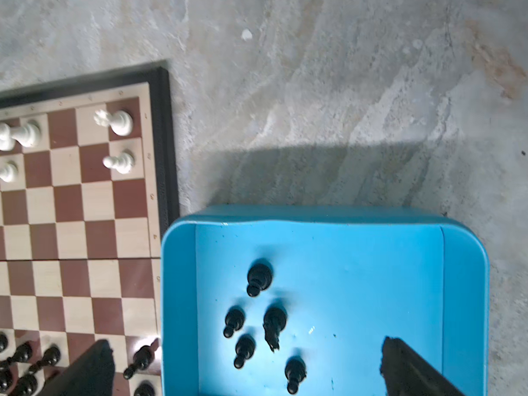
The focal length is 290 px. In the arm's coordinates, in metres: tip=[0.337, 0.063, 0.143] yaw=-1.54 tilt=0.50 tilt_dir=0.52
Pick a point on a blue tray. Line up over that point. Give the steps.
Blue tray: pixel (462, 292)
Spot straight below the gripper: (285, 252)
Offset right in the picture ~ 0.106 m
Offset up in the picture ~ -0.009 m
Picture right, in the arm's axes = (cos(yaw), sin(yaw)) = (cos(-1.54), sin(-1.54)) = (0.031, -1.000)
Picture up, in the arm's axes = (-sin(yaw), cos(yaw)) = (1.000, 0.031)
Move = offset right * picture right + offset up * picture up = 0.106 * (0.031, -1.000) + (-0.009) * (1.000, 0.031) = (-0.006, -0.106) m
Goal = tip + move = (0.337, 0.063) + (-0.006, -0.106) = (0.331, -0.043) m
Distance to move = sqrt((-0.006)**2 + (-0.106)**2) = 0.106 m
Lined up before the move (within 0.02 m)? 0.106 >= 0.02, so no
